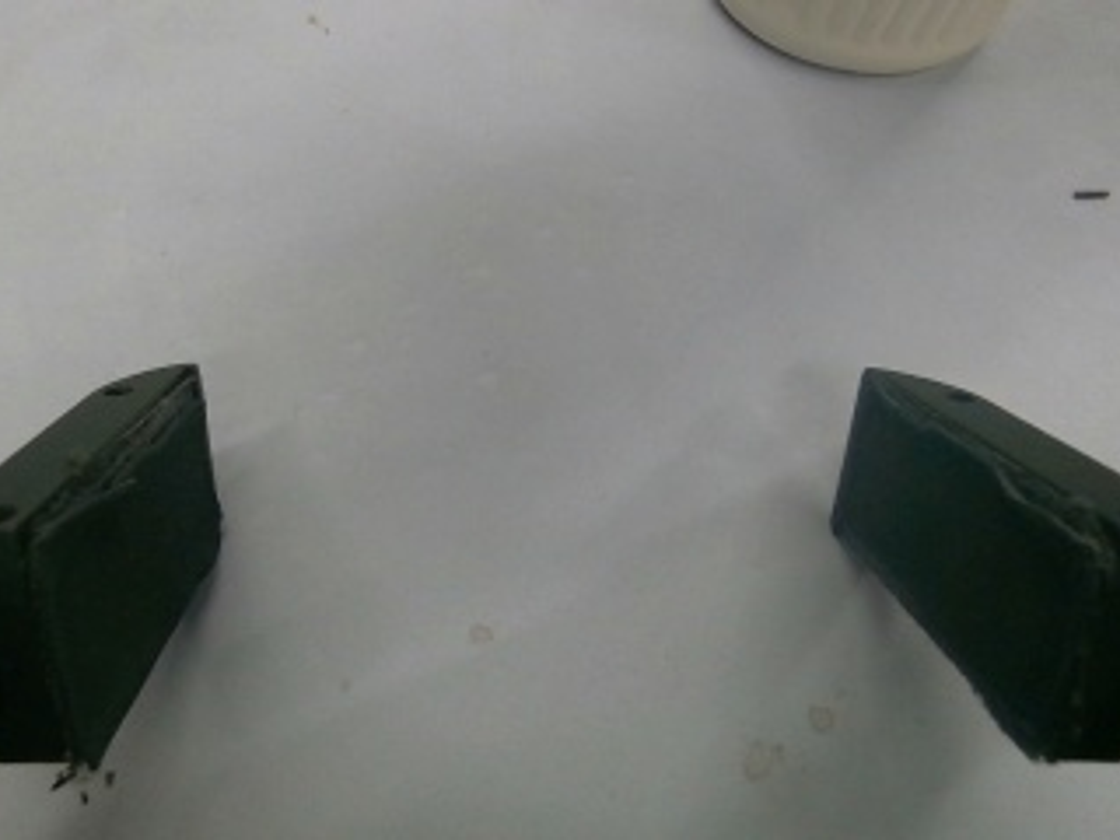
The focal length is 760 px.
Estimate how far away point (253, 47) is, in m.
0.14
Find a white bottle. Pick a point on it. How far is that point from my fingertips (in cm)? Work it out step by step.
Where the fingertips would meet: at (547, 433), depth ~ 11.2 cm
White bottle: at (862, 36), depth ~ 13.5 cm
Ahead = object depth - fingertip depth = 13.5 - 11.2 = 2.3 cm
Right of the fingertips ~ 5.9 cm
Down from the fingertips ~ -7.1 cm
Total distance = sqrt(ahead**2 + right**2 + down**2) = sqrt(2.3**2 + 5.9**2 + (-7.1)**2) = 9.5 cm
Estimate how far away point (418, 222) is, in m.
0.12
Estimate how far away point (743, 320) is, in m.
0.12
